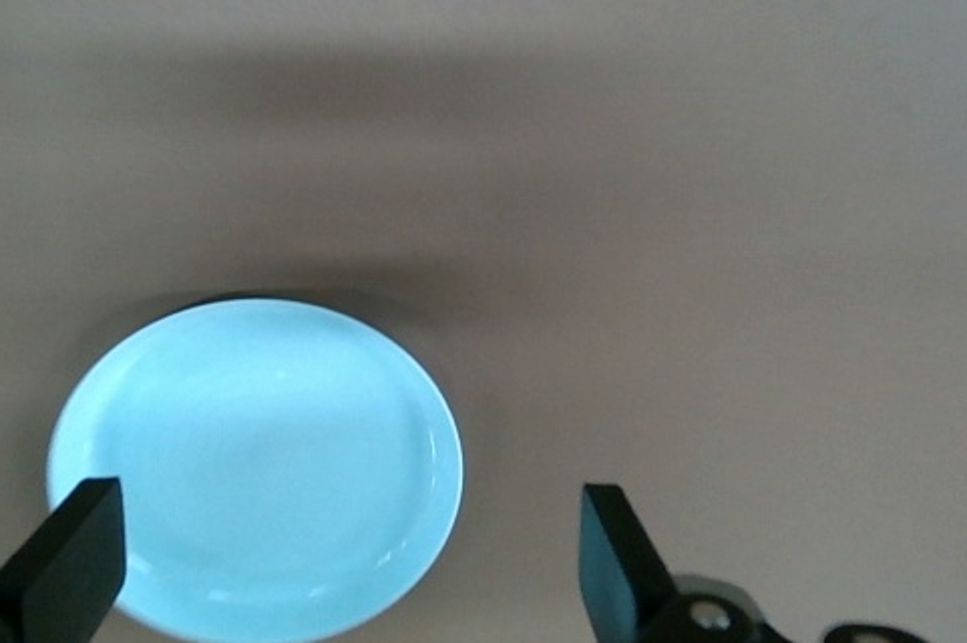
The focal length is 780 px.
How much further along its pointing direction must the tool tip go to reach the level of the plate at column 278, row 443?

19.2 centimeters

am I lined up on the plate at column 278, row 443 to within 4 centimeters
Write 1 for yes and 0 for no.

0

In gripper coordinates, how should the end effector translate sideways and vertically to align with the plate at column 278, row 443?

4.9 centimeters left / 6.7 centimeters down

